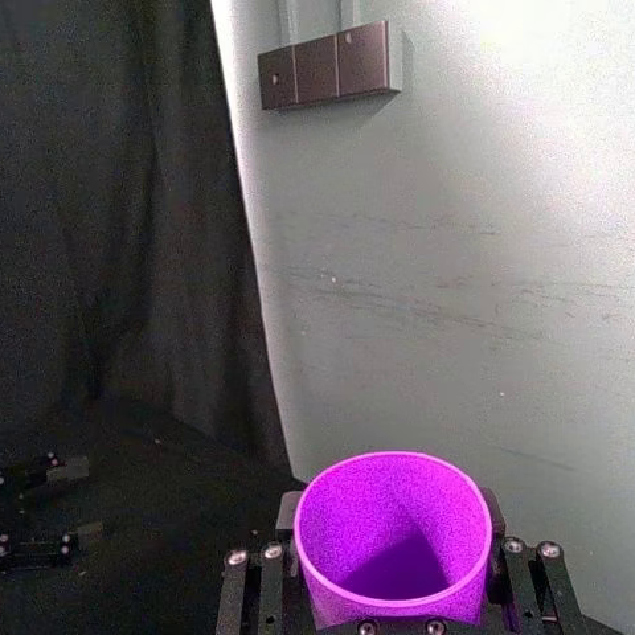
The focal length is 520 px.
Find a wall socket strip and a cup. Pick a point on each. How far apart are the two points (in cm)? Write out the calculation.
Wall socket strip: at (334, 65), depth ≈ 77.4 cm
Cup: at (393, 529), depth ≈ 15.7 cm
Difference across the image ≈ 44.4 cm
Depth difference = 77.4 − 15.7 = 61.7 cm
Total distance = √(difference across the image² + depth difference²) = √(44.4² + 61.7²) = 76.0 cm
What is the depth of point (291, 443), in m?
1.115
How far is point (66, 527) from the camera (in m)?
0.569
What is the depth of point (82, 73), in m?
0.800
